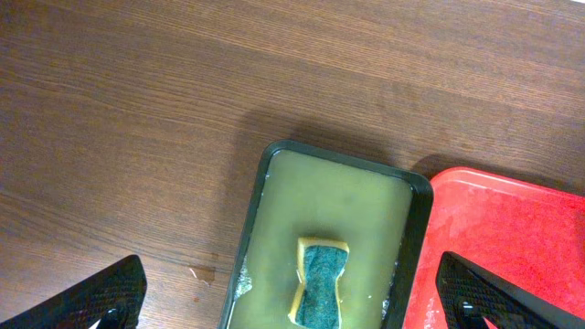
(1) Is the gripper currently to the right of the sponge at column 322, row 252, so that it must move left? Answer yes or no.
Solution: No.
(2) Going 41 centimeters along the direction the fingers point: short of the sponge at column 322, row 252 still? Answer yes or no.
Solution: No.
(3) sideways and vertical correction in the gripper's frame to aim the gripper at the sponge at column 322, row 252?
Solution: 3.1 centimeters right / 15.1 centimeters down.
